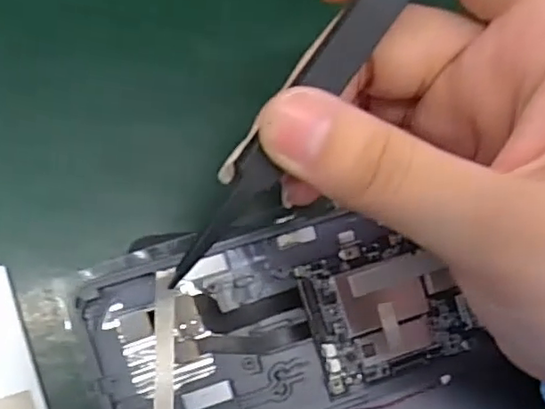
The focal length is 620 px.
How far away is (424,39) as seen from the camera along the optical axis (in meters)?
0.166

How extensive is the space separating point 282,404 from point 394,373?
39 mm

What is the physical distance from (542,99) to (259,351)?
4.12 inches

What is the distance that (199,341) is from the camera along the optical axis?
0.188m

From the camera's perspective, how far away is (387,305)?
0.203 metres

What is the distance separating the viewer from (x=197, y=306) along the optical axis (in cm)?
19.0

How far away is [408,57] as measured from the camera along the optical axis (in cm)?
16.7

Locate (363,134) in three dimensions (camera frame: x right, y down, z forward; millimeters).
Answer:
(20, -15, 141)

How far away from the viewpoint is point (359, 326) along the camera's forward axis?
7.90 inches

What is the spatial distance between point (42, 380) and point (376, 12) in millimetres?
150

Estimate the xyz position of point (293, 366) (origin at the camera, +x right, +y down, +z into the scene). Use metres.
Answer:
(0.007, 0.052, 0.194)

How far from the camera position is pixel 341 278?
20.2 centimetres

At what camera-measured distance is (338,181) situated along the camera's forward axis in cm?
14.2

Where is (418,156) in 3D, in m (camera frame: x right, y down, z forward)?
(0.031, -0.009, 0.138)

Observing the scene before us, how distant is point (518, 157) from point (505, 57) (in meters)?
0.023

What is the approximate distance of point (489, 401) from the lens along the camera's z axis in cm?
20.9

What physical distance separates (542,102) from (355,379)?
10.0cm
